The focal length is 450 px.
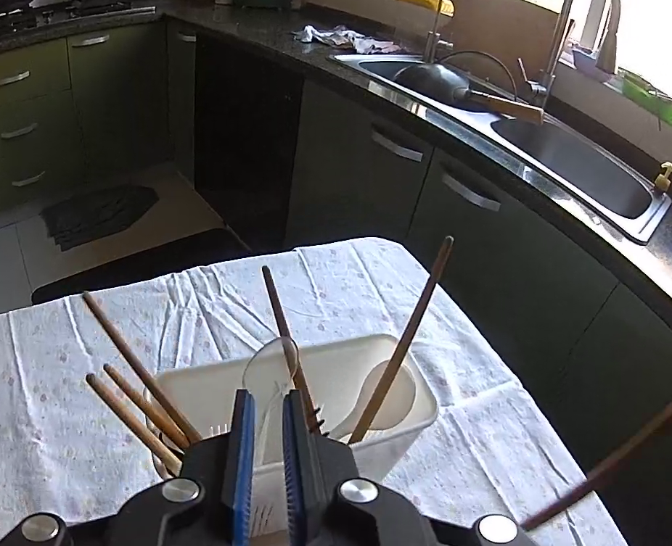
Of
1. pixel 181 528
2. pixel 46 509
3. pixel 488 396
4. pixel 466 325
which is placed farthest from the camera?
pixel 466 325

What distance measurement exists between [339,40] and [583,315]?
0.95m

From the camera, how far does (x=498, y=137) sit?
780 millimetres

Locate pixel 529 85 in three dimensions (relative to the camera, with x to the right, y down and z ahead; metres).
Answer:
(0.476, -0.447, 0.935)

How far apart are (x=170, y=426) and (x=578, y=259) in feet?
2.14

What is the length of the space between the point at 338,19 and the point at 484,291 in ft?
4.09

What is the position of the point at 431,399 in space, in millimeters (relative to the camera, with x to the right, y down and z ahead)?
(53, 67, 230)

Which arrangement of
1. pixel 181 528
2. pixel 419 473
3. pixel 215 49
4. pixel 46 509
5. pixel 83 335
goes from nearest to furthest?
pixel 181 528, pixel 46 509, pixel 419 473, pixel 83 335, pixel 215 49

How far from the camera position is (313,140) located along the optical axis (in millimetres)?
1074

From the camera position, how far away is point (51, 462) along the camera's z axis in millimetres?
289

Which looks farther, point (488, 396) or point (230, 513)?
point (488, 396)

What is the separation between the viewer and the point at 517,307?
0.76 metres

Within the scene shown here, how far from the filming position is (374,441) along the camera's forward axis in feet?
0.67

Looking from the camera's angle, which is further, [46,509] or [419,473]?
[419,473]

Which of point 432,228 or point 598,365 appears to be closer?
point 598,365

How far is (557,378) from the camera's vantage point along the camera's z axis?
72.3cm

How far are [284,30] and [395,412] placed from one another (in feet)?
4.35

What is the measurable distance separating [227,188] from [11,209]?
37.46 inches

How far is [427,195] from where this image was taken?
2.789ft

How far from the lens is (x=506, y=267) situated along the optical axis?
75.6 centimetres

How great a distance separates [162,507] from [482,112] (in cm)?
97.7

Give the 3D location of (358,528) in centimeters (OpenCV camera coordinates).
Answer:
(0.5, 4.5, 7.1)

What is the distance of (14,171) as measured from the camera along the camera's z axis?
1.40 m
